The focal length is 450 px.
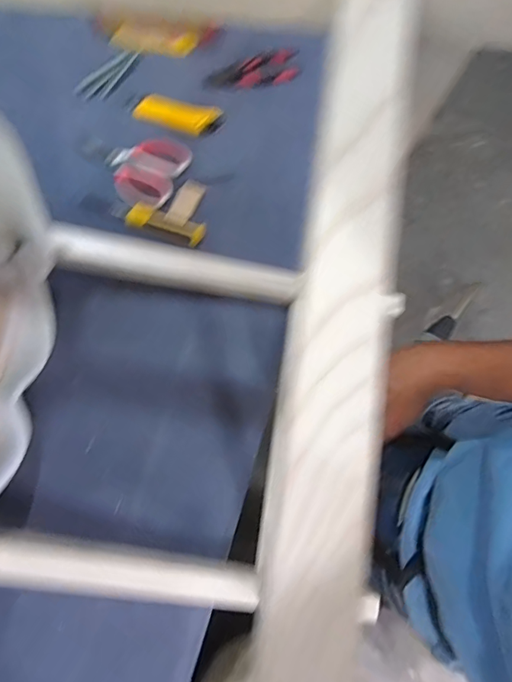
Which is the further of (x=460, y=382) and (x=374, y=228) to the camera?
(x=460, y=382)

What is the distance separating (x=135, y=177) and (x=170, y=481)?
461 mm

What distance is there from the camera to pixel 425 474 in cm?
54.0

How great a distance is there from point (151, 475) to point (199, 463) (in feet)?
0.219

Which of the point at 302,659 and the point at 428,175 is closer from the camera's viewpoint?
the point at 302,659

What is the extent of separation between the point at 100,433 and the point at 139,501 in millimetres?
104

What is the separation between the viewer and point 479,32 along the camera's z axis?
8.36 inches

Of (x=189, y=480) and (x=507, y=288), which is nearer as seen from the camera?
(x=189, y=480)

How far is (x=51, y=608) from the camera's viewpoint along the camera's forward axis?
1.890ft

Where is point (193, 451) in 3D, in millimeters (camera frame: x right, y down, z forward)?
(-88, 153, 634)

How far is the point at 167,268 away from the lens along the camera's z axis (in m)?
0.619

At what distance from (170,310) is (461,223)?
1177 mm

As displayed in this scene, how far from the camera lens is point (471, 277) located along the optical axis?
144.4cm

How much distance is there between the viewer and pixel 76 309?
0.612m

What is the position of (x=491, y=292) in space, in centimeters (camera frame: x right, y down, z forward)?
(73.0, -15.4, 143.1)

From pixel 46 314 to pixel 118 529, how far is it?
29.4 centimetres

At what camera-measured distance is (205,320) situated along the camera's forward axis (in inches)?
25.64

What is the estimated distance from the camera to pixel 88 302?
617 mm

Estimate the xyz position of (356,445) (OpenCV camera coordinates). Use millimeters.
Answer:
(34, 35, 157)

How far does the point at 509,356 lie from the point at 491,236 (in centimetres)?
124.9

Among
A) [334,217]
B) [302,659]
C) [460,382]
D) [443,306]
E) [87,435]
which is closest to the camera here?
[302,659]

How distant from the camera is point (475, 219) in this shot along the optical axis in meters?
1.466

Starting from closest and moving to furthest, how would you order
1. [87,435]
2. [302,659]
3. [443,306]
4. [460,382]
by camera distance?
[302,659]
[460,382]
[87,435]
[443,306]
